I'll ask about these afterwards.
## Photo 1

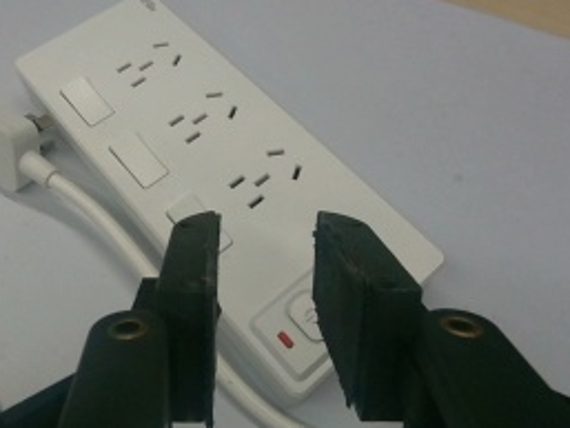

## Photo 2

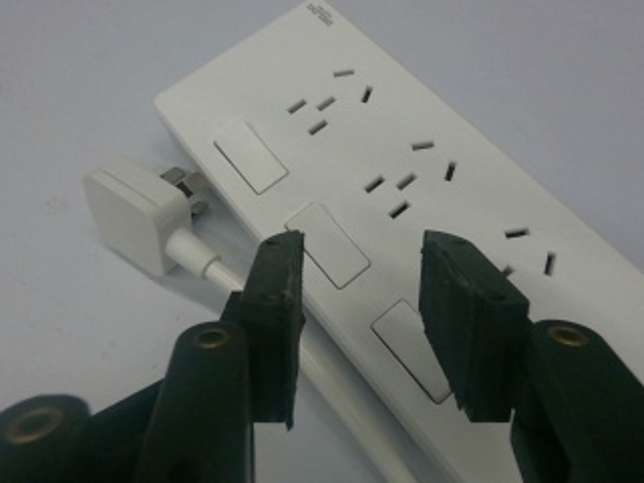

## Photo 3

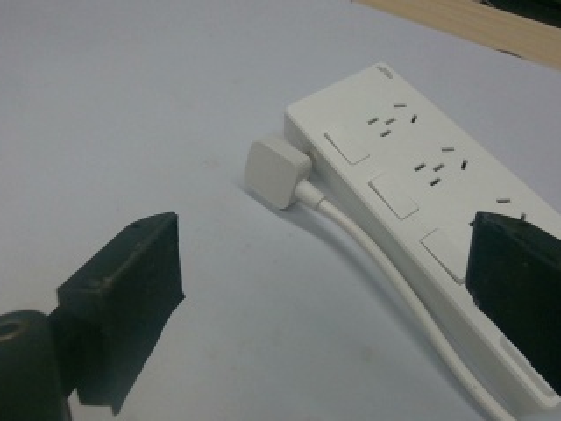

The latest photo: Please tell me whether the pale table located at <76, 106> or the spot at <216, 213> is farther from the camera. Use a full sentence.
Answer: Looking at the pale table located at <76, 106> and the spot at <216, 213>, the one further back is the pale table located at <76, 106>.
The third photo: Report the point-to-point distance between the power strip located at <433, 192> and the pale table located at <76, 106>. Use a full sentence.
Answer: A string stretched from the power strip located at <433, 192> to the pale table located at <76, 106> would measure 26.7 cm.
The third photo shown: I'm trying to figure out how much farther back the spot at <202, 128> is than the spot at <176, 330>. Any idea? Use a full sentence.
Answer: The distance from the camera to the spot at <202, 128> exceeds that to the spot at <176, 330> by 7.3 cm.
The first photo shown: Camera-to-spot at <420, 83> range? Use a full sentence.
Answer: Measured from the camera, the spot at <420, 83> is 27.7 cm away.
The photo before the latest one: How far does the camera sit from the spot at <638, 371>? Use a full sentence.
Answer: The camera is separated from the spot at <638, 371> by 12.3 cm.
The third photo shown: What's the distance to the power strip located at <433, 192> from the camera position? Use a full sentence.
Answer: The distance between the lens and the power strip located at <433, 192> is 21.4 cm.
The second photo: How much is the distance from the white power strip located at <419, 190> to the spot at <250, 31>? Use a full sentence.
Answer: The straight-line distance between the white power strip located at <419, 190> and the spot at <250, 31> is 13.0 cm.
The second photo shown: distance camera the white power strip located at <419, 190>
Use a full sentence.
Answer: Measured from the camera, the white power strip located at <419, 190> is 14.9 cm away.
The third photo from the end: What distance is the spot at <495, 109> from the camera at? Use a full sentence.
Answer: The estimated depth of the spot at <495, 109> from the camera is 27.2 cm.
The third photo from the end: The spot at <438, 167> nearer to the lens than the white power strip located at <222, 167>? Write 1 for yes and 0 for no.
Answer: 0
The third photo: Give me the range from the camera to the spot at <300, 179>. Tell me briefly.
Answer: The camera depth at the spot at <300, 179> is 22.1 cm.
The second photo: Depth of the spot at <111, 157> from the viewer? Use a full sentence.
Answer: Measured from the camera, the spot at <111, 157> is 19.3 cm away.
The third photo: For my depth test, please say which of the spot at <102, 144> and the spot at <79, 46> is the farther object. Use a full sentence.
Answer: Of the spot at <102, 144> and the spot at <79, 46>, the camera is farther from the spot at <79, 46>.
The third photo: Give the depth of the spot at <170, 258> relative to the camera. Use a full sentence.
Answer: The range from the camera to the spot at <170, 258> is 9.0 cm.
